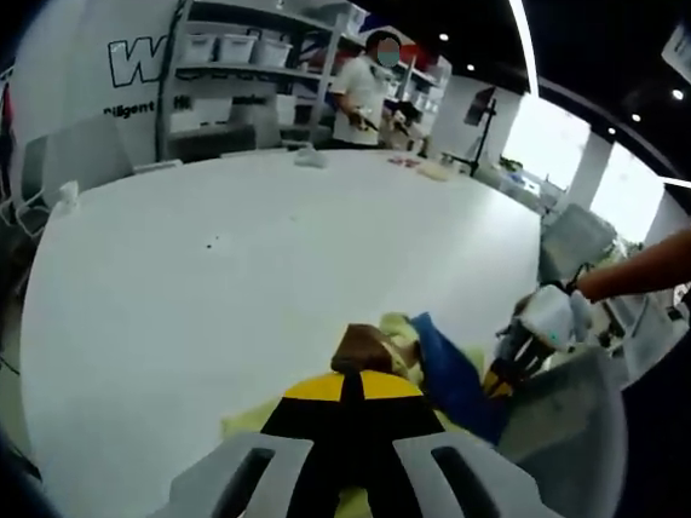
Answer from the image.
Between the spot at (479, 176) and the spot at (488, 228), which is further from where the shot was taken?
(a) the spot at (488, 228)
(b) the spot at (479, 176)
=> b
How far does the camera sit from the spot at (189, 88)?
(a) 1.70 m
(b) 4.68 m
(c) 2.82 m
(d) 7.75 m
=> a
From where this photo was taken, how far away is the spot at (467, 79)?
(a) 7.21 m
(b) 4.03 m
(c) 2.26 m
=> b
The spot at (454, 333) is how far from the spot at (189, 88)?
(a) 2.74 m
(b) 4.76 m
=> a
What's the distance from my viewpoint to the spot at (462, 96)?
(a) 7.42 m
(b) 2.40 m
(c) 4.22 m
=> c
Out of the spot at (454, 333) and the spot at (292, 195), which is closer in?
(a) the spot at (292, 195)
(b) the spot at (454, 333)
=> b
